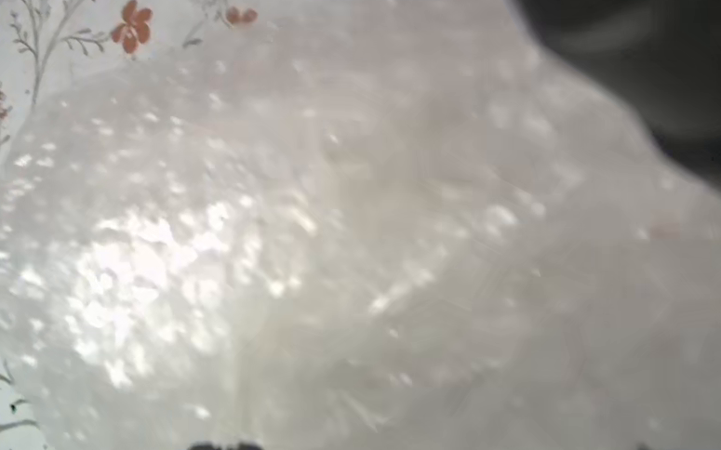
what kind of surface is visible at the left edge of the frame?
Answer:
white surface with a floral pattern
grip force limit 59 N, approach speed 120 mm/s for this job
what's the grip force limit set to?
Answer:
The grip force limit is 59 N.
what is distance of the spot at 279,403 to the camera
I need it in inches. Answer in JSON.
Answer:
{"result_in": 4.4}
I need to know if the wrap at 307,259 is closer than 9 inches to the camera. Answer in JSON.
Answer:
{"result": true}
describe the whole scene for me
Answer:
A shiny, translucent whitish material, like plastic wrapping, fills most of the blurry view, with bright glare on the left. Behind it on the left is a white surface printed with reddish flowers and thin grey stems. A dark, out-of-focus shape sits in the upper right corner.
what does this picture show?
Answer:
A blurry close-up of shiny, translucent plastic-like material over a white floral-patterned surface, with a dark shape in the top right corner.
